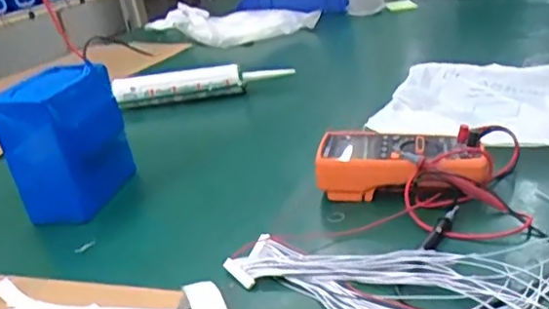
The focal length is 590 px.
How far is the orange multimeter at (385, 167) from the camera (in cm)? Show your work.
Opposite edges: (314, 165), (493, 165)
Physical size ≈ 19.8 cm
Size in pixels = 493 - 314 = 179 px
Distance from the camera = focal length * physical size / size in pixels = 590 * 19.8 / 179 = 65.3 cm
